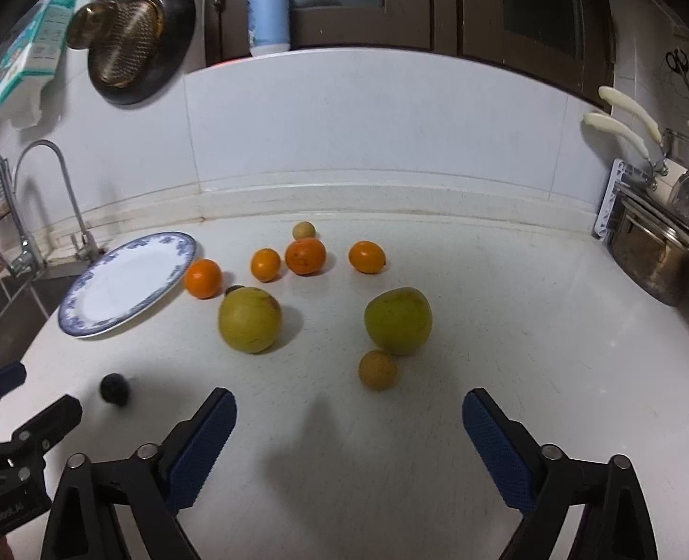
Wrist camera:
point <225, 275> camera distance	30 centimeters.
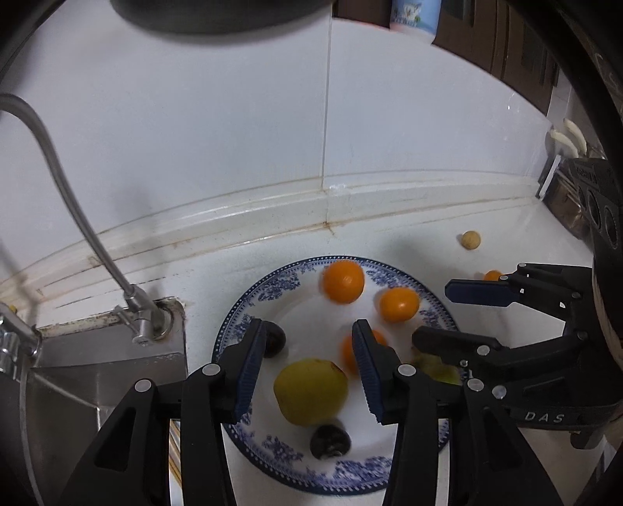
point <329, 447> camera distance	12 centimeters.
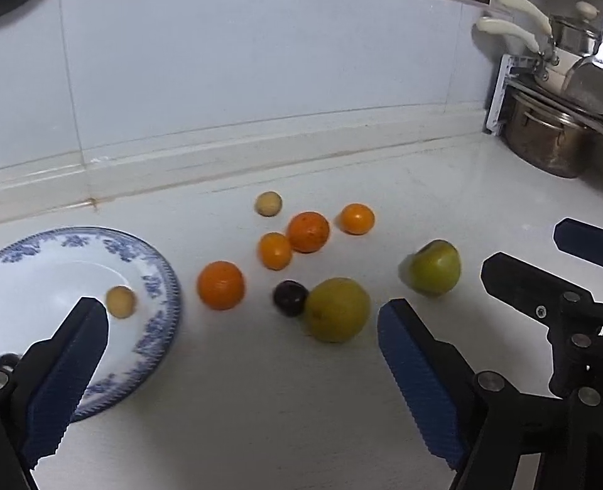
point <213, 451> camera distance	22 centimeters.
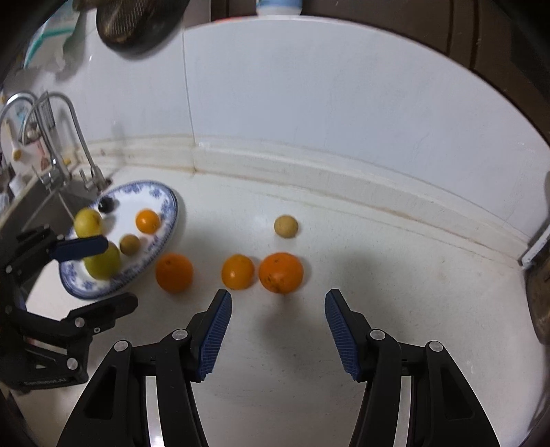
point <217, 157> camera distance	31 centimeters.
